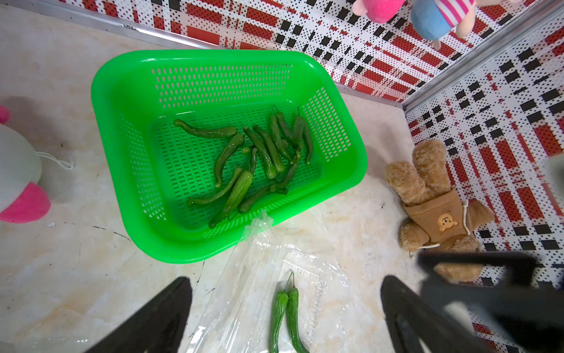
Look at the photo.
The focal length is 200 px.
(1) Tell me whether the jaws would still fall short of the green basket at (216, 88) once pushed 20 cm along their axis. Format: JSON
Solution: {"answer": true}
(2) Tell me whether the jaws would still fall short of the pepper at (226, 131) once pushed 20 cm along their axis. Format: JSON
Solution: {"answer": true}
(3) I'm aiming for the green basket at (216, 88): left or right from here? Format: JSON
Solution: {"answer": "left"}
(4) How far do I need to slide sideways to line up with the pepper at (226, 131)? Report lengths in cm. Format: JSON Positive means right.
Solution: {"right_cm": -10.7}
